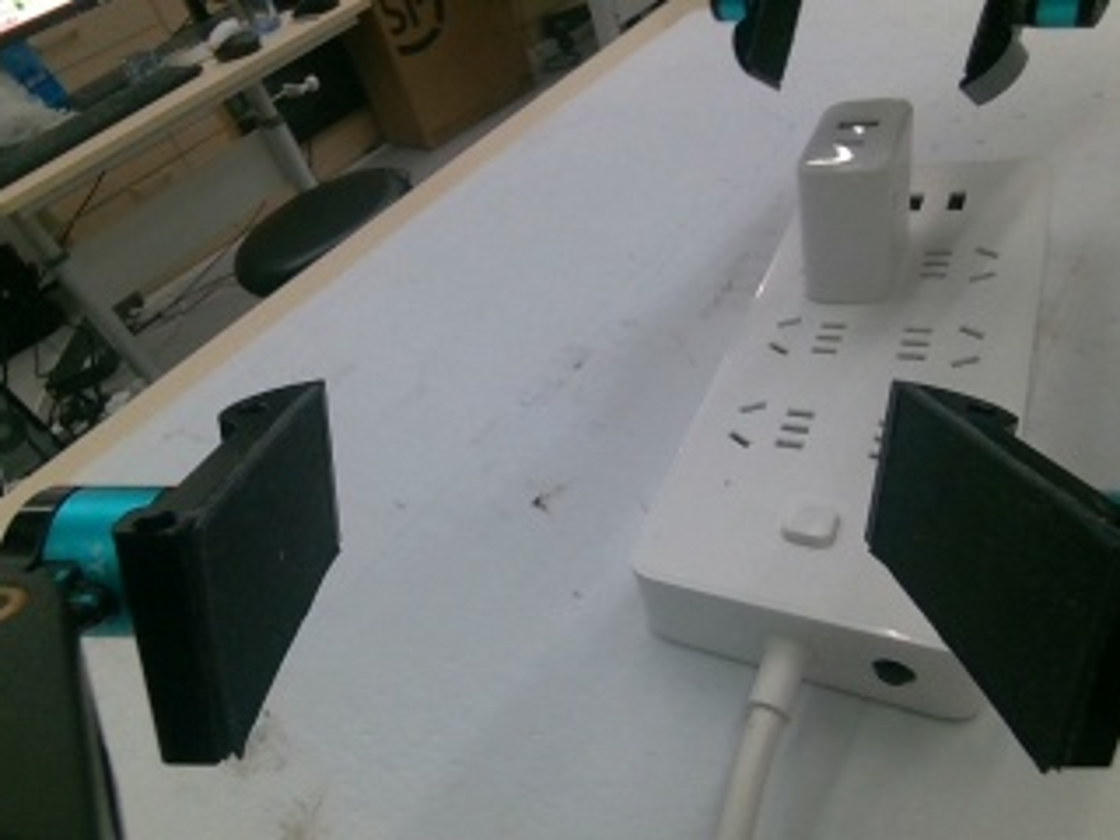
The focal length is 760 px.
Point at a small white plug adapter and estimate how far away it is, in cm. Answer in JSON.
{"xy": [859, 155], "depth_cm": 22.5}
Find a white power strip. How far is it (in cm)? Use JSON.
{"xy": [754, 565], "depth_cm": 19.0}
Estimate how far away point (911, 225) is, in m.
0.27
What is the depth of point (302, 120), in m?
2.54
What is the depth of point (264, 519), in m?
0.08
